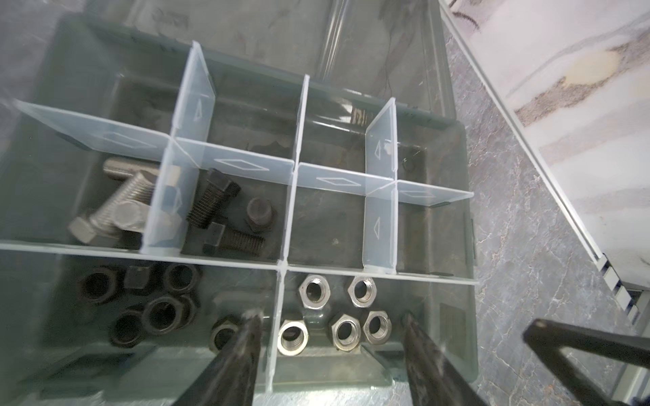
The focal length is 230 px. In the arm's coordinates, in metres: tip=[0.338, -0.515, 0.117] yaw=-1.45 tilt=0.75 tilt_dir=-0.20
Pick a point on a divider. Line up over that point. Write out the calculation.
Divider: at (276, 316)
Spot straight below the gripper: (296, 297)
Offset right in the picture ≈ -0.019 m
Offset up in the picture ≈ -0.003 m
Picture right, in the arm's axes = (cos(yaw), sin(yaw)) = (cos(-1.45), sin(-1.45)) = (0.121, -0.993)
Picture up, in the arm's axes = (-sin(yaw), cos(yaw)) = (0.993, 0.121)
Move = offset right * picture right + offset up * picture up = -0.019 * (0.121, -0.993) + (-0.003) * (0.993, 0.121) = (-0.005, 0.019) m
New position = tip + move = (0.338, -0.515) + (-0.005, 0.019) = (0.333, -0.496) m
Length of the move = sqrt((-0.005)^2 + 0.019^2) = 0.01965 m
Lined up before the move (within 0.02 m)? 0.01965 < 0.02, so yes
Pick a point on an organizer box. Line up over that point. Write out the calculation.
Organizer box: at (470, 225)
Spot straight below the gripper: (296, 297)
Offset right in the picture ≈ 0.133 m
Offset up in the picture ≈ 0.052 m
Picture right, in the arm's axes = (cos(yaw), sin(yaw)) = (cos(-1.45), sin(-1.45)) = (0.121, -0.993)
Picture up, in the arm's axes = (-sin(yaw), cos(yaw)) = (0.993, 0.121)
Move = offset right * picture right + offset up * picture up = 0.133 * (0.121, -0.993) + 0.052 * (0.993, 0.121) = (0.068, -0.126) m
New position = tip + move = (0.338, -0.515) + (0.068, -0.126) = (0.406, -0.641) m
Length of the move = sqrt(0.068^2 + (-0.126)^2) = 0.143 m
Lined up before the move (within 0.02 m)? 0.143 >= 0.02, so no
